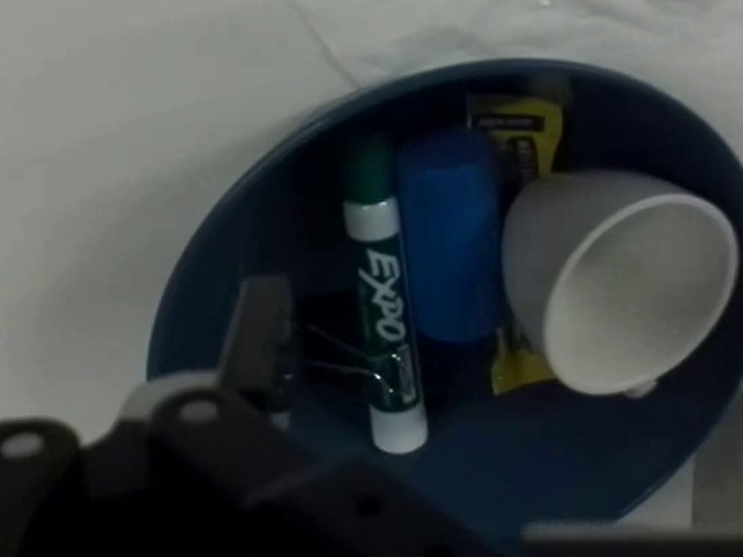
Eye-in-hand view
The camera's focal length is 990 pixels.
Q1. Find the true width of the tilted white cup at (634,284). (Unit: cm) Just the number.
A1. 6.6

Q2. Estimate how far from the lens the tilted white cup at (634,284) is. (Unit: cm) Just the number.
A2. 28.8

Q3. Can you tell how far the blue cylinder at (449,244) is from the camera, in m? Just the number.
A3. 0.300

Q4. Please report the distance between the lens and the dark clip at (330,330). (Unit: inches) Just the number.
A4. 12.8

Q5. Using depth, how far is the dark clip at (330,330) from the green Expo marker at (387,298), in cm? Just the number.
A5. 3.0

